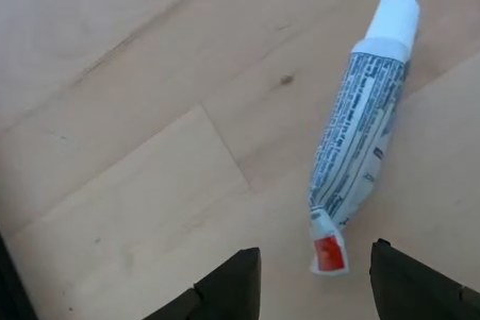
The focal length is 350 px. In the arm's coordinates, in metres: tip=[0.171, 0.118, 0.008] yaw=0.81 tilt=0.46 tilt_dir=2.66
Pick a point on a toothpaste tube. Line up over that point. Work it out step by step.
Toothpaste tube: pixel (353, 147)
Where the gripper would land: (313, 255)
Error right in the picture ~ 0.013 m
Error up in the picture ~ 0.034 m
Picture right, in the arm's axes = (cos(yaw), sin(yaw)) = (cos(0.81), sin(0.81)) = (0.689, 0.724)
Picture up, in the arm's axes = (-sin(yaw), cos(yaw)) = (-0.724, 0.689)
Move = error right * picture right + error up * picture up = 0.013 * (0.689, 0.724) + 0.034 * (-0.724, 0.689) = (-0.016, 0.033) m
Goal = tip + move = (0.171, 0.118) + (-0.016, 0.033) = (0.155, 0.151) m
Distance to move = sqrt((-0.016)**2 + 0.033**2) = 0.037 m
Lined up before the move (within 0.02 m)? 0.037 >= 0.02, so no
